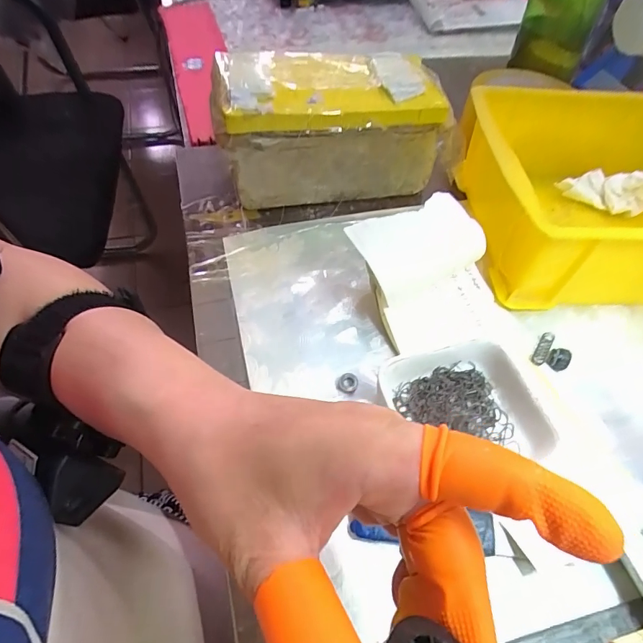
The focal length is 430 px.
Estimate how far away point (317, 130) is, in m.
0.301
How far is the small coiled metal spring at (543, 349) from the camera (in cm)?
28.5
